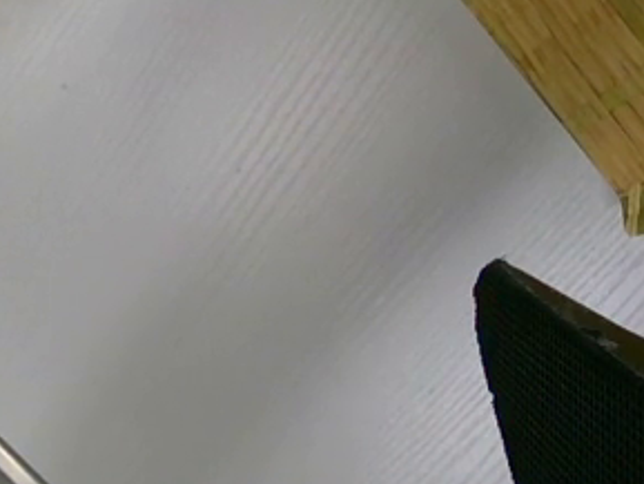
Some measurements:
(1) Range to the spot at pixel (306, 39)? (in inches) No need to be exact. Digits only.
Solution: 14
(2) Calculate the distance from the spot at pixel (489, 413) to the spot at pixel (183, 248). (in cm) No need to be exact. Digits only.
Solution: 14
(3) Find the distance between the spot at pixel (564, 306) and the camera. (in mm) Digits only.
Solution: 127
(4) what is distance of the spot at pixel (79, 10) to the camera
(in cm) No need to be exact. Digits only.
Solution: 37
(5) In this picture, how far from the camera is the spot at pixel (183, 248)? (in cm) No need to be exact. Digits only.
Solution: 38
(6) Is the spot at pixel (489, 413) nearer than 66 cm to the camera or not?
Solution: Yep.
